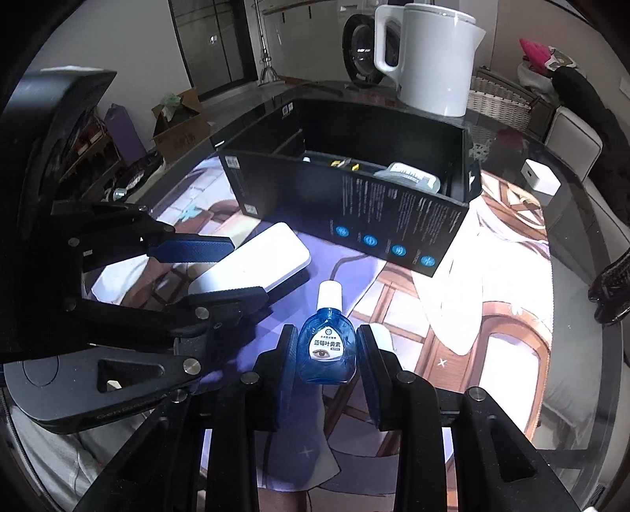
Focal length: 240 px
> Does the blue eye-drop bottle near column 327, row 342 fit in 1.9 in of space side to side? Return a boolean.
true
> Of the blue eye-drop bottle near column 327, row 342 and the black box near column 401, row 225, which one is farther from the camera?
the black box
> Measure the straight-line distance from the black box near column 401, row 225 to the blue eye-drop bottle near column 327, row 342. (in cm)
8.3 cm
